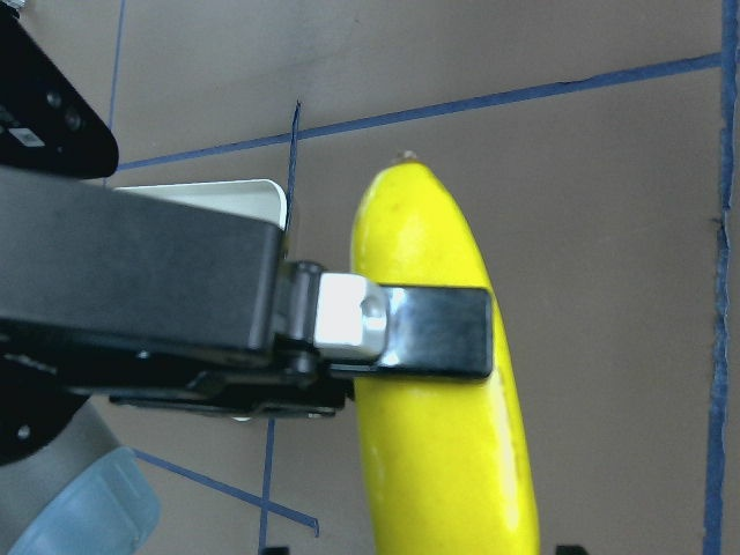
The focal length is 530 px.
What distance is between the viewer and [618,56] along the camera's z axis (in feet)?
1.294

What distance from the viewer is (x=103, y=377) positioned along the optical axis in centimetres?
12.0

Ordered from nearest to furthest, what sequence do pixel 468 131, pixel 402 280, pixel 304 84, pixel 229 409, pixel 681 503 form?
pixel 402 280, pixel 229 409, pixel 681 503, pixel 468 131, pixel 304 84

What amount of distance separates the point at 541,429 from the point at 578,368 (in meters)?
0.055

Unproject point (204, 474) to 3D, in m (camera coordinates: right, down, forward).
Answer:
(-0.196, 0.233, 0.626)

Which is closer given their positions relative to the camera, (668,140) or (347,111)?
(668,140)

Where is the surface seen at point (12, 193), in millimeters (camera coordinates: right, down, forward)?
(-60, -14, 89)

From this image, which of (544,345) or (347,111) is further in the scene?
(347,111)

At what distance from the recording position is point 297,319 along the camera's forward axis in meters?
0.107

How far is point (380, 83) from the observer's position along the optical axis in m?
0.522

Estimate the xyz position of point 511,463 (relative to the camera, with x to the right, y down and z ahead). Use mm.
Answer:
(30, 40, 114)

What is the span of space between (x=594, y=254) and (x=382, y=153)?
0.222 metres

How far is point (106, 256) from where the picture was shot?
92 millimetres

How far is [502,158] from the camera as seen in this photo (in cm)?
44.1

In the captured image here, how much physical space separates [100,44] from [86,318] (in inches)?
37.73

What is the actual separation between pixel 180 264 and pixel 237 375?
3.0cm

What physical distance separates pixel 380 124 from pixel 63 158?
367 mm

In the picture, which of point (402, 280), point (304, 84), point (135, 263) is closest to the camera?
point (135, 263)

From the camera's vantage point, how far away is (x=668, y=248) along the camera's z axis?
0.364 metres

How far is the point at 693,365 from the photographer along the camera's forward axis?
13.76 inches

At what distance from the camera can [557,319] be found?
0.403 m

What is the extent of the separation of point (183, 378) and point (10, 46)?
0.117 m

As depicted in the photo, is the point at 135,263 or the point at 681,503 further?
the point at 681,503
